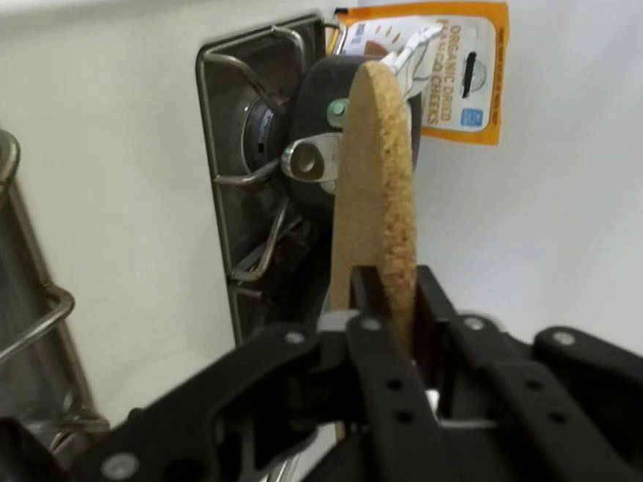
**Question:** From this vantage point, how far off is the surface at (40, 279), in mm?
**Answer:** 315

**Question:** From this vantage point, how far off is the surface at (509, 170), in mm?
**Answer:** 660

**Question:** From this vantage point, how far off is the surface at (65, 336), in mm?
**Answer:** 338

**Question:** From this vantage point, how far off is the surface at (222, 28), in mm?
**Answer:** 425

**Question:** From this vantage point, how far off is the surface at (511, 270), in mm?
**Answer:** 715

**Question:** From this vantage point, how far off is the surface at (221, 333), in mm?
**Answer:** 511

